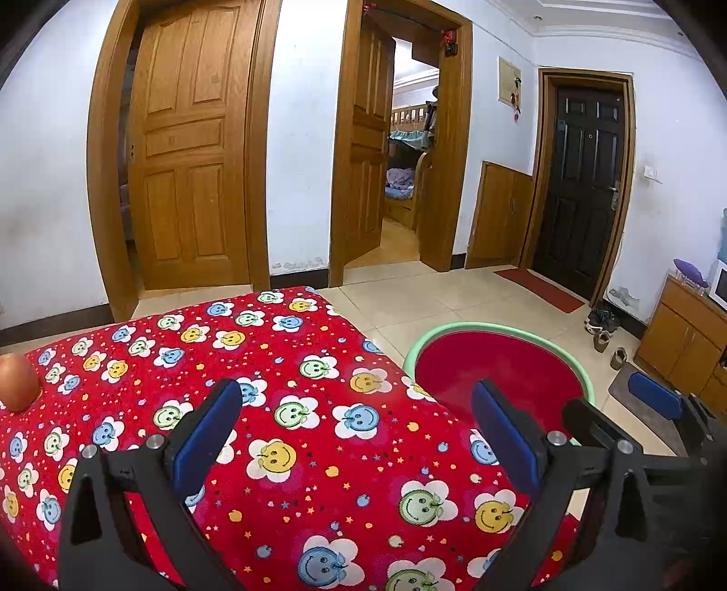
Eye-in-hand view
Operator: Depth estimate for pixel (241,276), please. Give it in meters. Leave out the unit.
Robot: 1.61
Operator: For my depth test, please say which of pixel (243,327) and pixel (530,278) is the farther object.
Robot: pixel (530,278)
Operator: Give me the depth of pixel (459,113). Give it in meters. Leave out the unit.
Robot: 1.52
Operator: Which is nearer to us in this shot, pixel (562,123) or pixel (161,112)?
Robot: pixel (161,112)
Operator: i need the depth for pixel (223,223)
Give it in meters. Leave out the unit.
Robot: 1.44
Operator: Distance, pixel (243,327) to pixel (161,112) (meters)? Leave out the unit.
Robot: 1.66
Operator: what's the real distance pixel (562,123) to pixel (530,278)
Give it in meters. Leave out the unit.
Robot: 1.55
